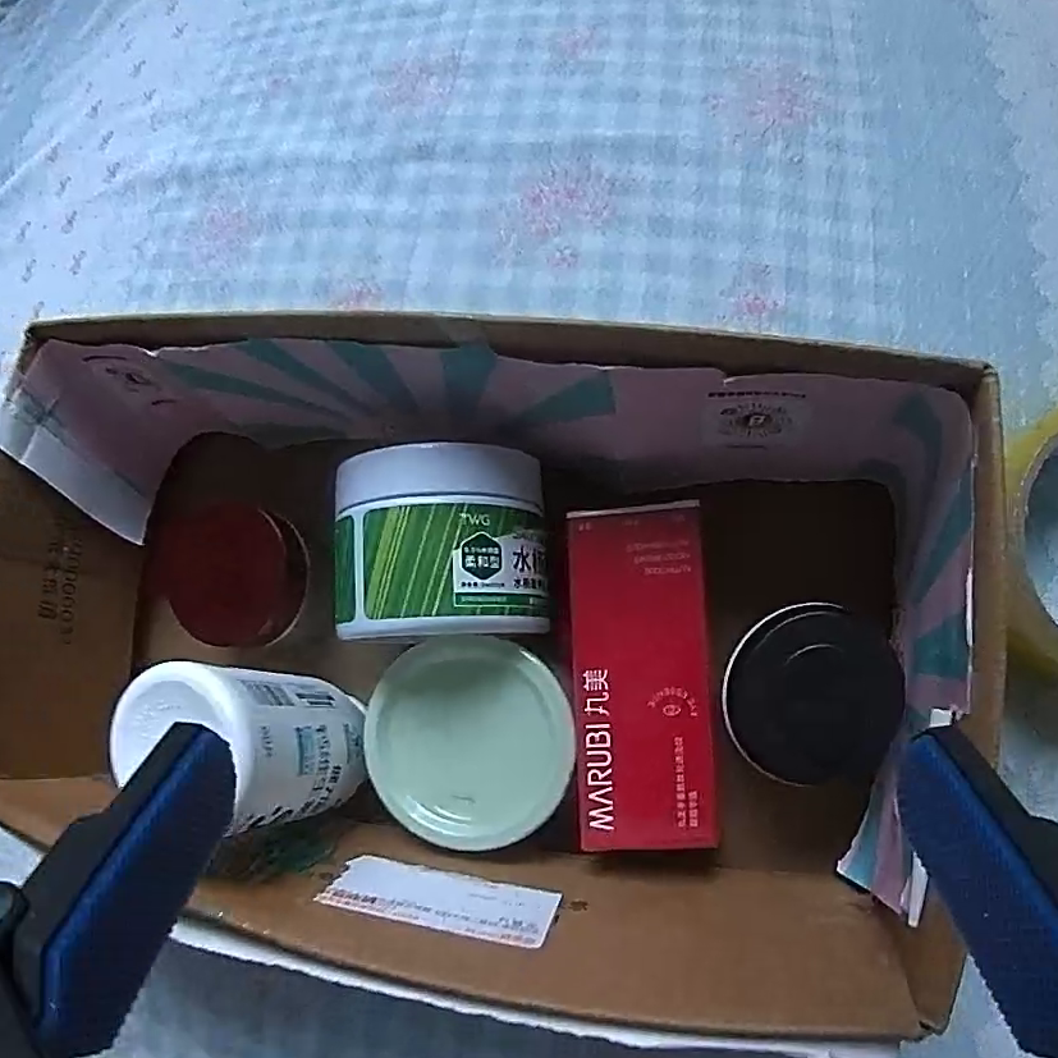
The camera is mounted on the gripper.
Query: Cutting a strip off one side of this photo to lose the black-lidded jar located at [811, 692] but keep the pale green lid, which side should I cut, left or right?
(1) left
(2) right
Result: 2
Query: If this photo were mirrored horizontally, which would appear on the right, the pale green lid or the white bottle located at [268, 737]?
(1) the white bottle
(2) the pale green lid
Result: 1
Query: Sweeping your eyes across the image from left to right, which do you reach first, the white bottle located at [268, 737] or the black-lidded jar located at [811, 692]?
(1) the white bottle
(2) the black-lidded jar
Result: 1
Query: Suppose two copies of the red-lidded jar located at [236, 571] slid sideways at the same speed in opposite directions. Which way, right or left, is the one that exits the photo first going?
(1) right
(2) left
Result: 2
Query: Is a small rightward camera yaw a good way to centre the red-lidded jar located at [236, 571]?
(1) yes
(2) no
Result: 2
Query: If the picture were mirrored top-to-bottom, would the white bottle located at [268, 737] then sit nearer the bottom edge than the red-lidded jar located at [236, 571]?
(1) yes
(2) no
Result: 2
